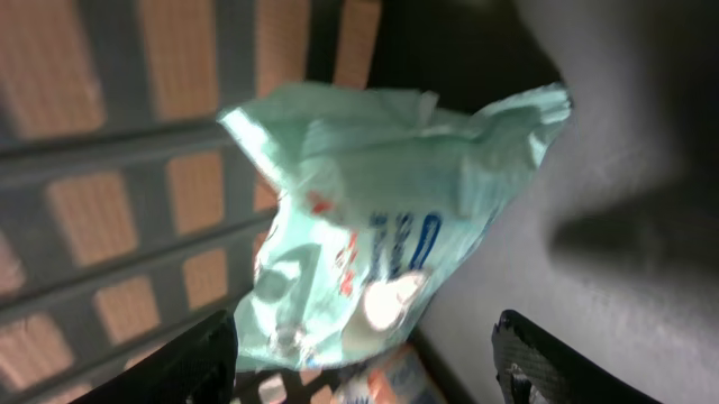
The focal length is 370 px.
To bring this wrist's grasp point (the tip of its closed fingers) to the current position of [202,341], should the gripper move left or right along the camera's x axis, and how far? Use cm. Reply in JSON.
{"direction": "left", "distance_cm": 3.2}

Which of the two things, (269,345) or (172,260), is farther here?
(269,345)

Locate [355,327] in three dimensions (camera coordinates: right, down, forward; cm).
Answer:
(-0.2, 3.9, 11.6)

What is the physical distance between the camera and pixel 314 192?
0.076 meters

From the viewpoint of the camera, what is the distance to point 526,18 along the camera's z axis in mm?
85

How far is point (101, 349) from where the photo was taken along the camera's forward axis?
0.103 meters

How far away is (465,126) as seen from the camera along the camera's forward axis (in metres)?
0.080

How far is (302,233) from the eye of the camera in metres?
0.116

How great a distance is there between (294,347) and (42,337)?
68mm

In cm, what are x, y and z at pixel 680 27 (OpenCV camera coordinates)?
(6.0, -3.3, 6.8)

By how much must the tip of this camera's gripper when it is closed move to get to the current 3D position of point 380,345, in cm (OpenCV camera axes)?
(0.7, 1.5, 2.9)

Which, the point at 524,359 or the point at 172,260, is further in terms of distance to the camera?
the point at 172,260

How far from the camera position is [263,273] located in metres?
0.122

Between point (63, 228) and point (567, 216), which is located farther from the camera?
point (567, 216)

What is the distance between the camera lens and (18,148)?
6.1 centimetres

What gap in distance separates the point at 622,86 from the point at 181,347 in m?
0.105

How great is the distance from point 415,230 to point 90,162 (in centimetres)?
6.6

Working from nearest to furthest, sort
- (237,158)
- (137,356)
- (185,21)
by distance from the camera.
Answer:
(185,21), (237,158), (137,356)

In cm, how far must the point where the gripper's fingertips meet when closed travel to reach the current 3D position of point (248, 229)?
4.5

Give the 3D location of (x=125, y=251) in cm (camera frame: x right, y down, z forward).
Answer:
(-5.7, 1.2, 8.7)

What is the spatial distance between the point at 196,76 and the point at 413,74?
62 millimetres

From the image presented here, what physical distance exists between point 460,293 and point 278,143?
92 millimetres

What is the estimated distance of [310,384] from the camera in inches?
7.79

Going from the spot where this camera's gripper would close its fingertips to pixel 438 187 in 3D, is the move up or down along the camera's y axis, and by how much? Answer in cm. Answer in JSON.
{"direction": "up", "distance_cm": 3.7}

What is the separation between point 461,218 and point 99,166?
0.075 m

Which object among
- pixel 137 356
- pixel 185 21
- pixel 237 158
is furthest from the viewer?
pixel 137 356

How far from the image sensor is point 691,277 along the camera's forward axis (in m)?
0.081
